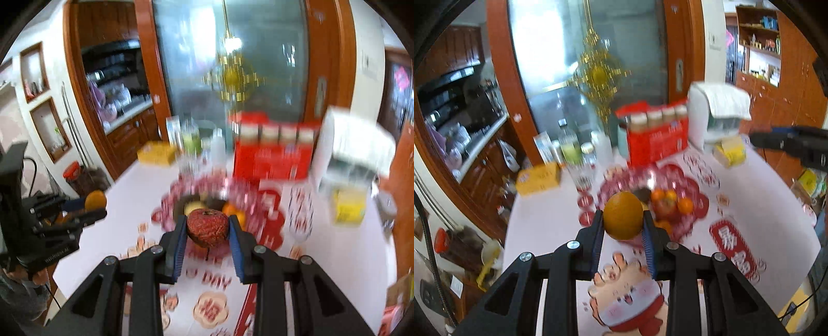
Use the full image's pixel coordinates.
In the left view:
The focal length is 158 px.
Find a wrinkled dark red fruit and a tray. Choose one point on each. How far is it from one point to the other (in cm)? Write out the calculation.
Wrinkled dark red fruit: at (207, 226), depth ≈ 10.6 cm
Tray: at (232, 186), depth ≈ 48.4 cm
Difference in the image plane ≈ 7.9 cm
Depth difference = 48.4 - 10.6 = 37.8 cm
Straight-line distance = √(difference in the image plane² + depth difference²) = √(7.9² + 37.8²) = 38.6 cm
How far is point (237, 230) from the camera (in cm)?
9.8
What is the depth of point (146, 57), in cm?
51.4
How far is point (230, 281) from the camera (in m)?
0.321
